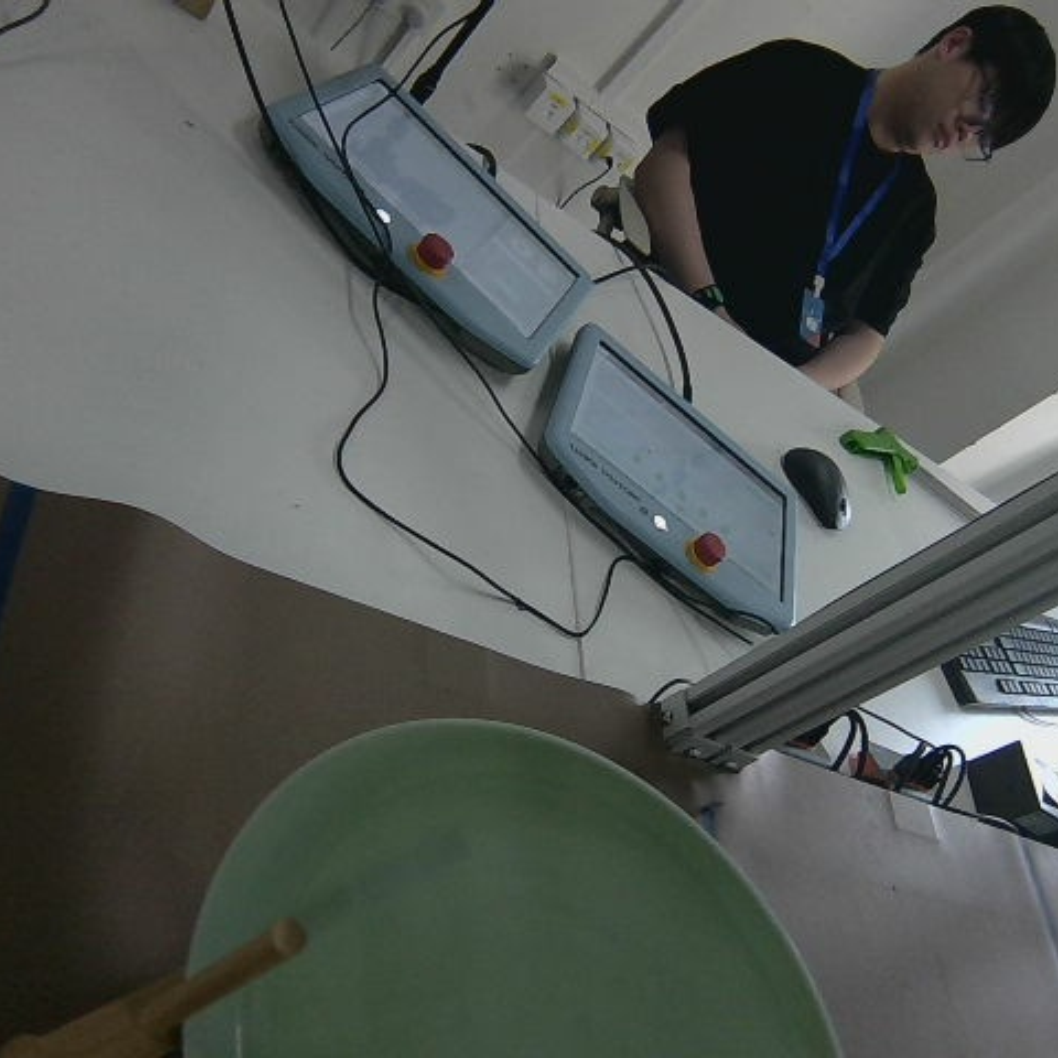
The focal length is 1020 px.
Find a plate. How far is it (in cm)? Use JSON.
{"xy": [501, 898], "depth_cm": 29.5}
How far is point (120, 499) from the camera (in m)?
0.580
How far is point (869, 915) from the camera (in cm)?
67.1
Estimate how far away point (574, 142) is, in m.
2.375
